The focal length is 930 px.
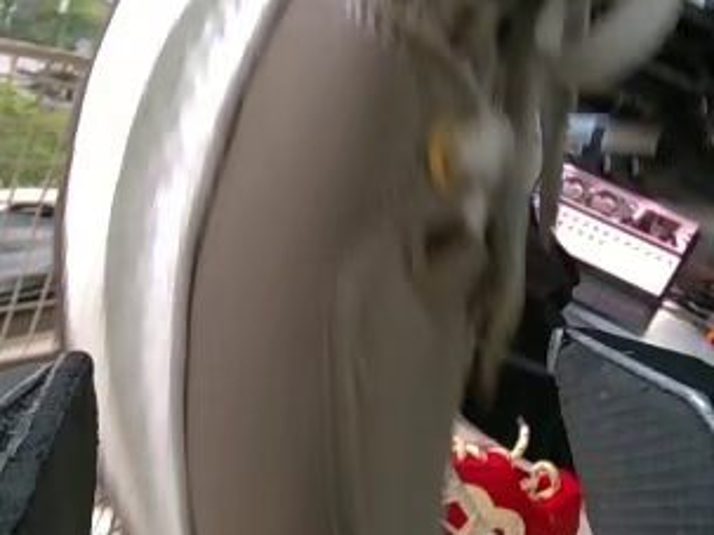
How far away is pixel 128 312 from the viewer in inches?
4.20

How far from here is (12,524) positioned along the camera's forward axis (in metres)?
0.065

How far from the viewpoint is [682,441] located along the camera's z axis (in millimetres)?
80

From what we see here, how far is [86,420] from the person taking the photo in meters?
0.089

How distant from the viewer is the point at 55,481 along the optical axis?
0.251 feet

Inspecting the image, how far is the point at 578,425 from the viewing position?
10.5 centimetres
